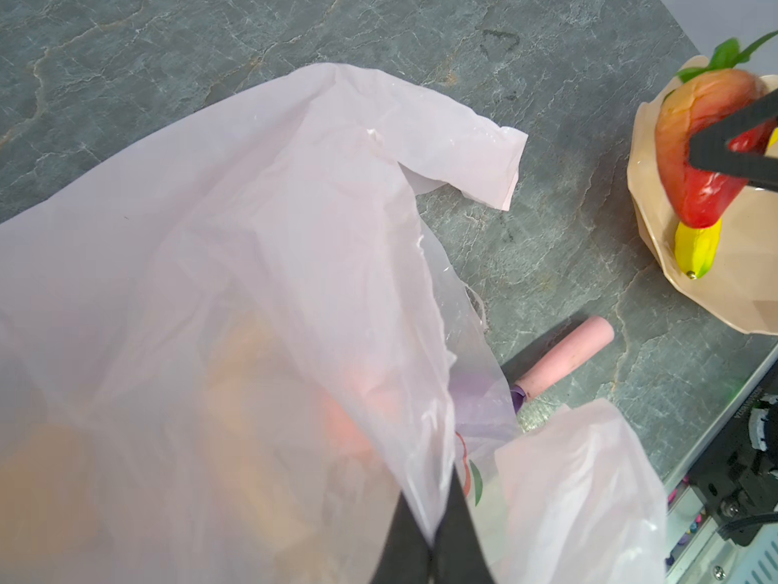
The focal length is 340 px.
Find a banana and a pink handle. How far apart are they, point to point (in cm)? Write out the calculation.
Banana: at (695, 243), depth ≈ 29.0 cm
Pink handle: at (591, 337), depth ≈ 28.8 cm
Difference in the image plane ≈ 11.7 cm
Depth difference = 29.0 - 28.8 = 0.2 cm
Total distance = sqrt(difference in the image plane^2 + depth difference^2) = sqrt(11.7^2 + 0.2^2) = 11.7 cm
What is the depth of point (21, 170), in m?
0.25
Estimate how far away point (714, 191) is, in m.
0.19
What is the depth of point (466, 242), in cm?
30.8
